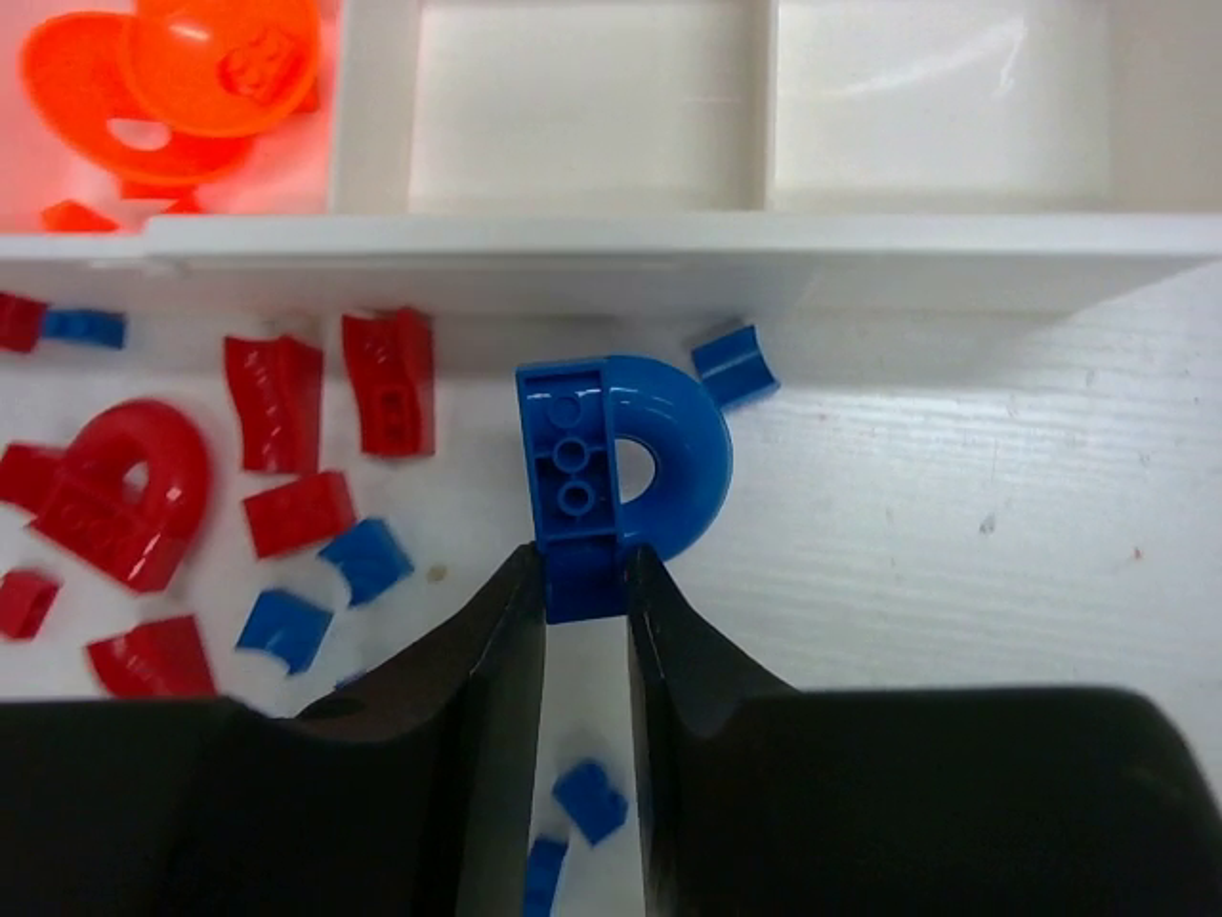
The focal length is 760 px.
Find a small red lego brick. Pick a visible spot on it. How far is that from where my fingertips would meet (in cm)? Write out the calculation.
Where the fingertips would meet: at (588, 561), depth ~ 14.9 cm
Small red lego brick: at (291, 516), depth ~ 18.0 cm
Forward = object depth - fingertip depth = 18.0 - 14.9 = 3.1 cm
Right of the fingertips ~ -7.2 cm
Down from the fingertips ~ -0.7 cm
Total distance = sqrt(forward**2 + right**2 + down**2) = sqrt(3.1**2 + (-7.2)**2 + (-0.7)**2) = 7.9 cm
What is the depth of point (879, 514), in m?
0.174
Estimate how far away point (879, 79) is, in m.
0.179
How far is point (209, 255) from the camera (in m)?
0.129
